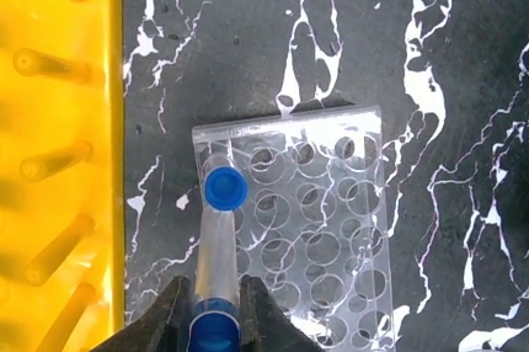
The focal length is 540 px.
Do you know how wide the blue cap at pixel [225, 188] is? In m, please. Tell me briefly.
Around 0.014 metres, I'd say.
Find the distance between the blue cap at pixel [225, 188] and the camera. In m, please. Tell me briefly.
Roughly 0.168 metres from the viewpoint.
